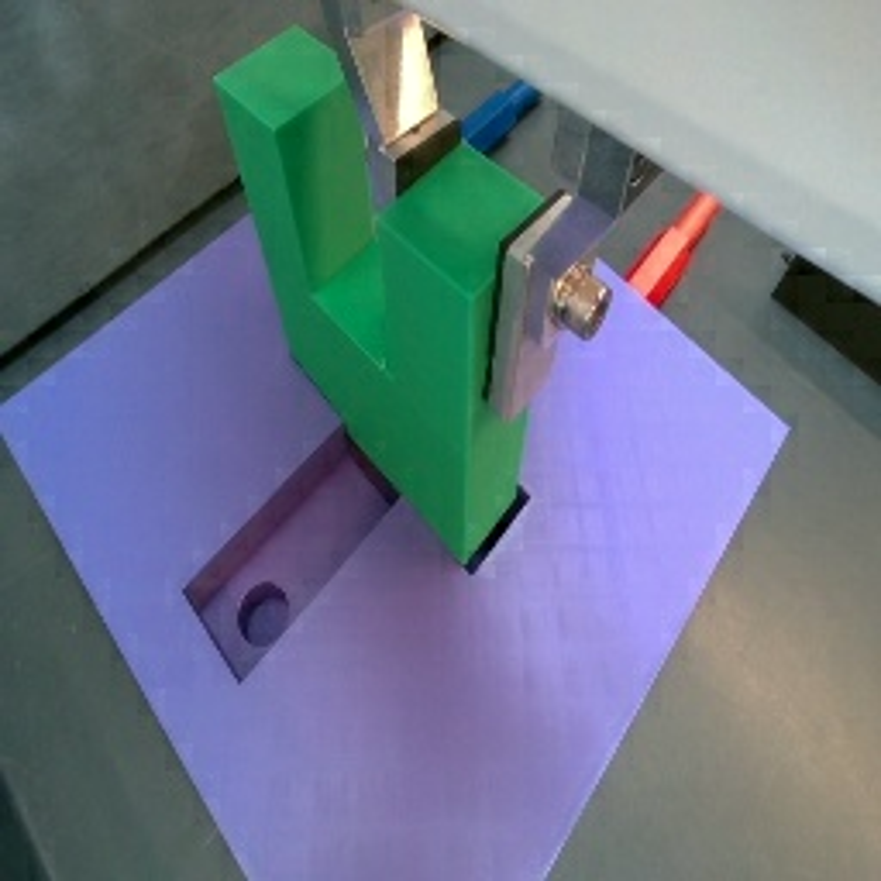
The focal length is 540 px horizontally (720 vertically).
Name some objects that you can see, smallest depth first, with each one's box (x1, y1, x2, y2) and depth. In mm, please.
purple square board: [0, 220, 785, 881], 174 mm
red connector: [626, 193, 723, 306], 305 mm
blue connector: [461, 79, 540, 151], 346 mm

